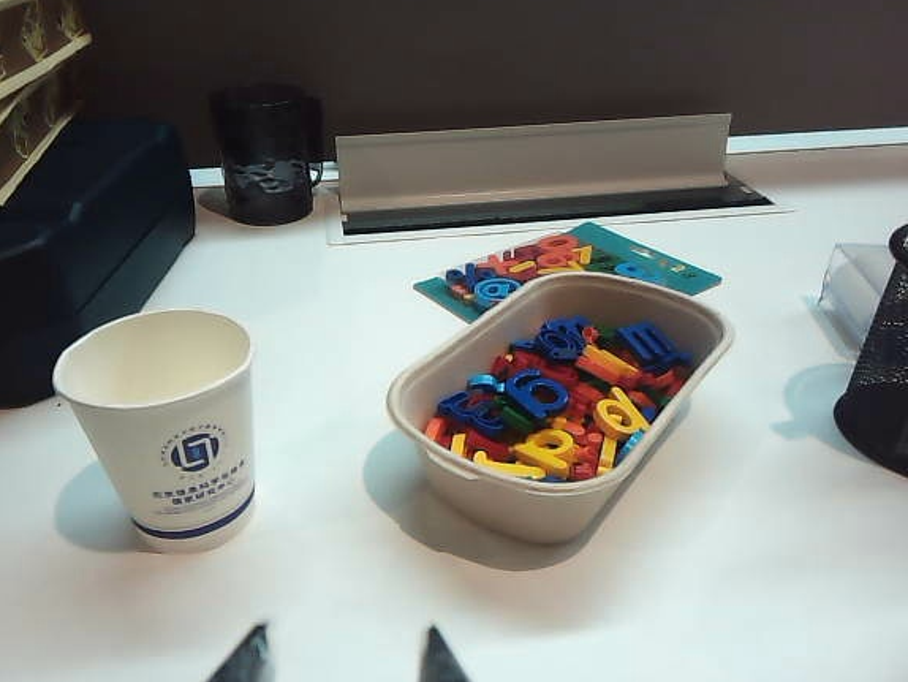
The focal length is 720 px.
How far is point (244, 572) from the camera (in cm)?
30.0
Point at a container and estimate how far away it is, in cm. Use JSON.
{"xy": [522, 508], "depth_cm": 28.4}
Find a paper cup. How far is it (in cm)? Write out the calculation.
Location: (154, 385)
Opposite edges: (151, 312), (155, 550)
Size in the image = √((155 − 151)² + (550 − 312)²) = 238 px
True size ≈ 10.1 cm
Distance from the camera = focal length × true size / size in the image = 720 × 10.1 / 238 = 30.6 cm
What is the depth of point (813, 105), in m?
0.709
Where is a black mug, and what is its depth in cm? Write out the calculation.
Location: (266, 124)
Opposite edges: (262, 84), (285, 221)
Size in the image = √((285 − 262)² + (221 − 84)²) = 139 px
True size ≈ 11.7 cm
Distance from the camera = focal length × true size / size in the image = 720 × 11.7 / 139 = 60.6 cm
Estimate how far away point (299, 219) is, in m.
0.628
